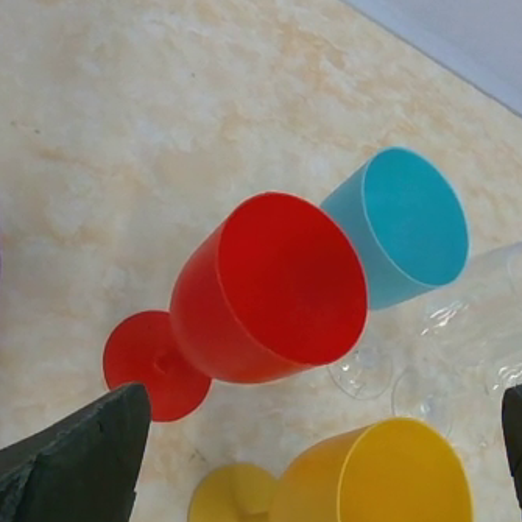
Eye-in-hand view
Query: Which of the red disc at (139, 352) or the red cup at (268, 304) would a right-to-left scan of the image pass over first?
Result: The red cup
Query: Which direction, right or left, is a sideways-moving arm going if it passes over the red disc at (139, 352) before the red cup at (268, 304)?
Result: Right
